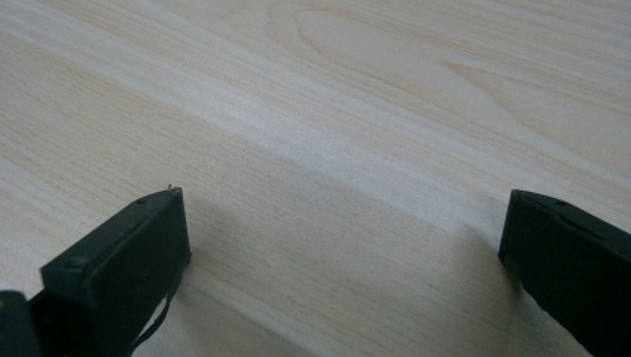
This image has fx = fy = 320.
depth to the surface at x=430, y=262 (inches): 4
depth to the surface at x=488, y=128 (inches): 5
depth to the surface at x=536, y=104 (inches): 5
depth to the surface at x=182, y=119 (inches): 5
